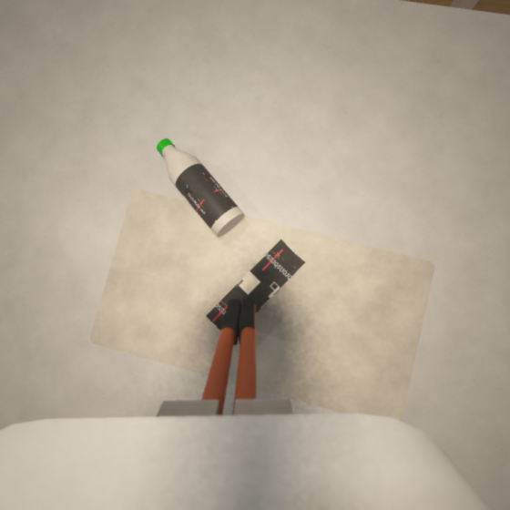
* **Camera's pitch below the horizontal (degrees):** 86
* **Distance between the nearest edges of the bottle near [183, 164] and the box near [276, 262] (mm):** 79
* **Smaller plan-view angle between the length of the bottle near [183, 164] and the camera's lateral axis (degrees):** 50
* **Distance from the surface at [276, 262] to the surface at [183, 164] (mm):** 227
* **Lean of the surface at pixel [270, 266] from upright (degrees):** 90
